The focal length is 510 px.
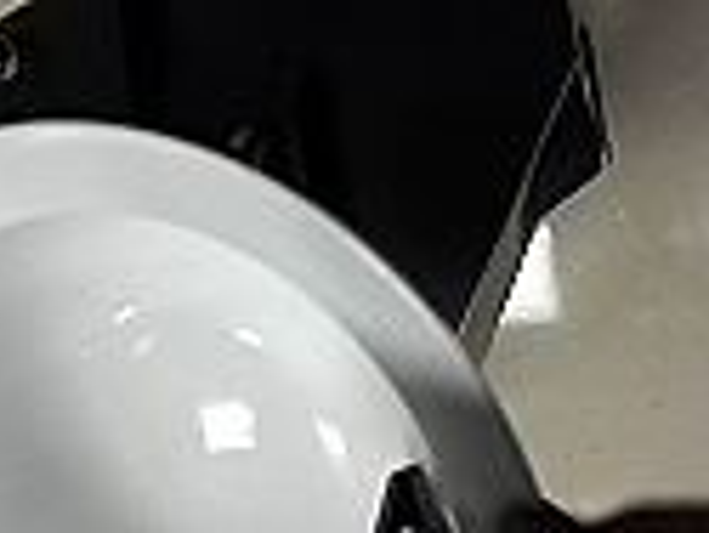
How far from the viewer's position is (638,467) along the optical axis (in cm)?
66.9

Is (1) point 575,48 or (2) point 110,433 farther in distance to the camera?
(1) point 575,48

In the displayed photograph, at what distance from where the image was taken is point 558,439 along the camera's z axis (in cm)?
70.1

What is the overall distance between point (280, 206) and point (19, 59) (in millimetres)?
635

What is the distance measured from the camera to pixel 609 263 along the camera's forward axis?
64.6 centimetres

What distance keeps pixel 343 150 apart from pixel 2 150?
323 millimetres

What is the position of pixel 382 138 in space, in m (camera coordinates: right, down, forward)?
(0.023, -0.104, 0.415)

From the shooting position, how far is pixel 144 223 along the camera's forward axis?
0.436ft

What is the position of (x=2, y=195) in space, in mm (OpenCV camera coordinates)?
(-87, -18, 130)

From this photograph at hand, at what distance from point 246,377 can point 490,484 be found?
7.7 centimetres

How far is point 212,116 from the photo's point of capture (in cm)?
51.9

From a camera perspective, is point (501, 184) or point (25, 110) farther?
point (25, 110)

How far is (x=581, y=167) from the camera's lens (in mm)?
429

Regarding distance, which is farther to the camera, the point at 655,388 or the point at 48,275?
the point at 655,388

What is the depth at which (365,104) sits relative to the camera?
1.379 ft

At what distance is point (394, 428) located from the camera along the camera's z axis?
0.421ft

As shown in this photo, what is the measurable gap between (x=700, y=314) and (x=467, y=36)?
47.5 cm
